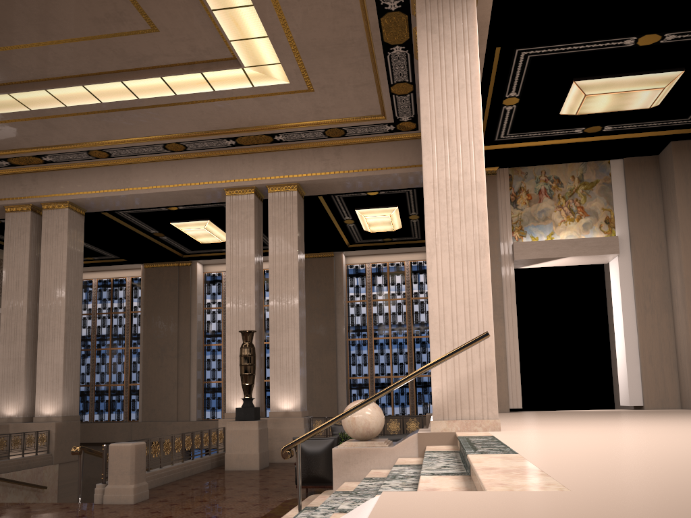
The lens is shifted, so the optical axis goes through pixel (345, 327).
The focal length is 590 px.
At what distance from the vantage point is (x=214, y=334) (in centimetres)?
2149

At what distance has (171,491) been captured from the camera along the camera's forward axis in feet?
30.0

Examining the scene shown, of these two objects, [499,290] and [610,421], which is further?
[499,290]

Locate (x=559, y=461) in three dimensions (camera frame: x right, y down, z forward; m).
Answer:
(1.23, 0.78, 3.43)

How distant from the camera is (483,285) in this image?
21.5 feet

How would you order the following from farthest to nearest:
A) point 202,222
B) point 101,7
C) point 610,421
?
point 202,222
point 101,7
point 610,421

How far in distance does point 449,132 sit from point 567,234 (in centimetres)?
705

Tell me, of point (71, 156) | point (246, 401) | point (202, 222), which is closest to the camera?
point (246, 401)

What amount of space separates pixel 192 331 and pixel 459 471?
17976mm

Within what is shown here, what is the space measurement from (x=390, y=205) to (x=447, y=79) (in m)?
9.19

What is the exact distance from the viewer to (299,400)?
13.3m

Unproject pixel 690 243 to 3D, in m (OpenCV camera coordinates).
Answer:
(6.81, -1.66, 11.74)

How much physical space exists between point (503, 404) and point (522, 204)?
14.5 feet

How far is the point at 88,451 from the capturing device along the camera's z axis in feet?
27.6

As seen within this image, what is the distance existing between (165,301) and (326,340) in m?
6.04

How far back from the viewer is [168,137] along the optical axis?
1335cm

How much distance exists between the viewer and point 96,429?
819 inches

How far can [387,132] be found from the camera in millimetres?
13283

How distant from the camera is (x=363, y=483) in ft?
17.8

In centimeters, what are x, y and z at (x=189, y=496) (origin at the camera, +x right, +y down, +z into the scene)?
(-227, 246, 865)

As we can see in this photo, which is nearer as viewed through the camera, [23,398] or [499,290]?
[499,290]

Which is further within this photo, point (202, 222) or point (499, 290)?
point (202, 222)

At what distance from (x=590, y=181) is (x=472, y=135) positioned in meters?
7.33
